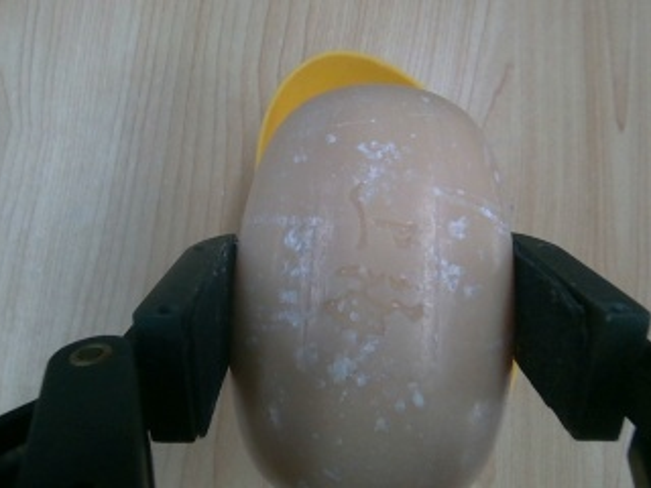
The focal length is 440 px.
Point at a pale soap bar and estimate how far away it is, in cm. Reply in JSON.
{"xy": [373, 275], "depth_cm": 6.9}
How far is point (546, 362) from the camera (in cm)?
7.6
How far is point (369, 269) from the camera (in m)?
0.069
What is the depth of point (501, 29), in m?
0.216
